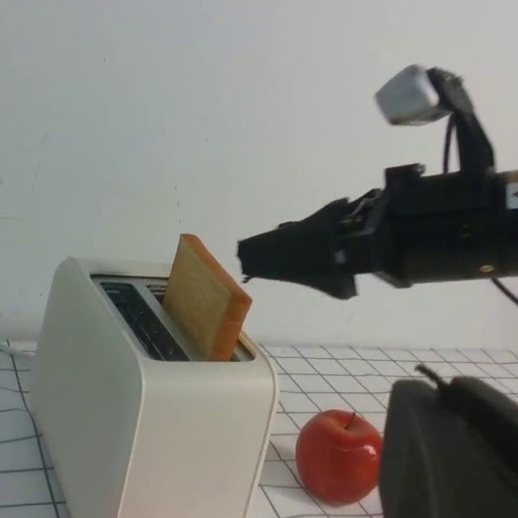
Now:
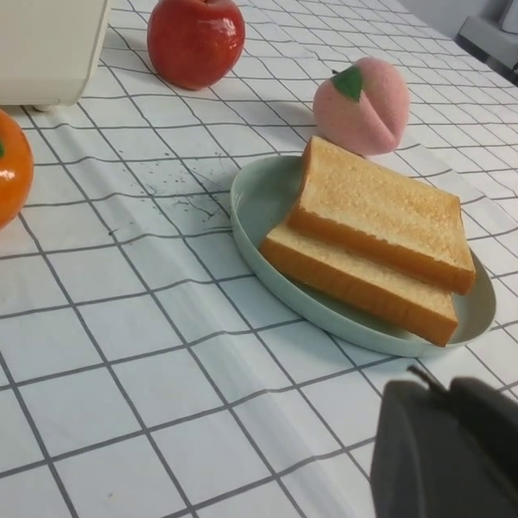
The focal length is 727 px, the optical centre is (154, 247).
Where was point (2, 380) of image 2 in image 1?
out of view
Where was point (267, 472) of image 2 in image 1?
out of view
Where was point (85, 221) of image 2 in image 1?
out of view
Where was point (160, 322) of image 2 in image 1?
out of view
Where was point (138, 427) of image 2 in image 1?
out of view
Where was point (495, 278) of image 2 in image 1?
out of view
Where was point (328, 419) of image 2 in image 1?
out of view
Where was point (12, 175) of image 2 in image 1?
out of view
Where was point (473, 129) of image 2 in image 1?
out of view
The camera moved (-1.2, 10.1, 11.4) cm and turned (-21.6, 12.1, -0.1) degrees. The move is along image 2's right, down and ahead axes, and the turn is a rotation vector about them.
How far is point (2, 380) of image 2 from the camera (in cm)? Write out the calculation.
Match in image 1: out of view, so can't triangulate
Depth ~ 31.9 cm
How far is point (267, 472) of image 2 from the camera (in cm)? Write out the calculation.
Match in image 1: out of view, so can't triangulate
Depth ~ 32.9 cm
